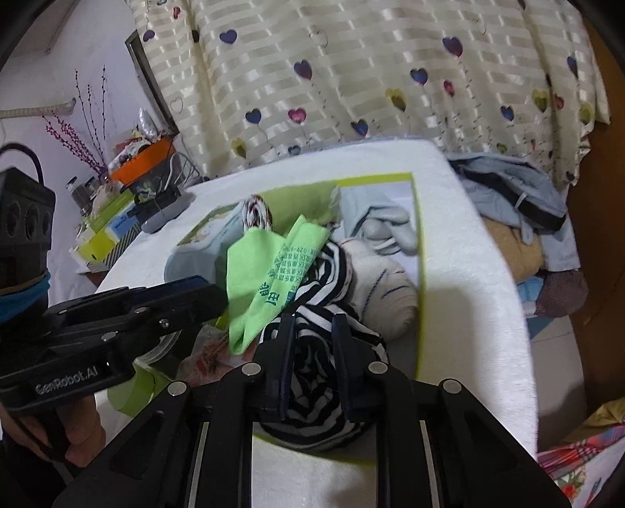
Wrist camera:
- Is the black-and-white striped cloth seen at column 324, row 280 farther from the camera than the spot at column 195, row 206, or is it the other way around?
a. the black-and-white striped cloth seen at column 324, row 280 b. the spot at column 195, row 206
- b. the spot at column 195, row 206
- Is the green printed cloth seen at column 269, row 268 farther from the camera than the spot at column 514, row 188, or is it the other way around?
a. the green printed cloth seen at column 269, row 268 b. the spot at column 514, row 188
- b. the spot at column 514, row 188
- Is the spot at column 449, row 359 farther from the camera than the spot at column 436, row 83, or is it the other way around?
a. the spot at column 436, row 83 b. the spot at column 449, row 359
- a. the spot at column 436, row 83
- Is the spot at column 135, row 409 farther from the camera than the spot at column 161, row 170, or is it the other way around?
a. the spot at column 135, row 409 b. the spot at column 161, row 170
- b. the spot at column 161, row 170
- What's the distance to the pale sock seen at column 388, row 292 from the camera position?
a. 24.7 cm b. 14.1 cm
- b. 14.1 cm
- From the spot at column 436, row 83, how far is the pale sock seen at column 388, row 292?
a. 63.1 cm b. 14.9 cm c. 30.7 cm
- a. 63.1 cm
- i need the depth for the spot at column 275, row 258
a. 16.0 cm b. 11.3 cm
- a. 16.0 cm
